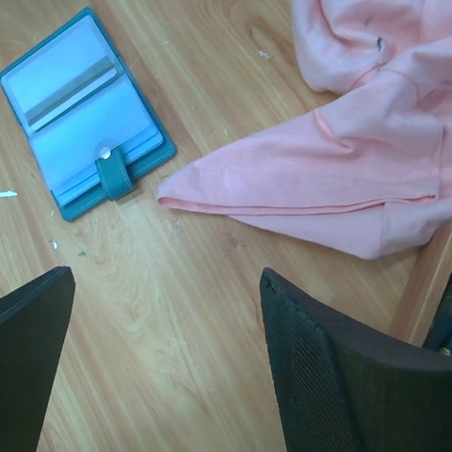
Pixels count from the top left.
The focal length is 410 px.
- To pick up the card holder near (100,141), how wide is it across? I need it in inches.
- 4.0 inches
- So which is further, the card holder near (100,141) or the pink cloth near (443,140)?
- the card holder
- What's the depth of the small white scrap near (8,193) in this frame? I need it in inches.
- 13.4 inches
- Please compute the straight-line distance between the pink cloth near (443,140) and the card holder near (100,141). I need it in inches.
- 9.0 inches
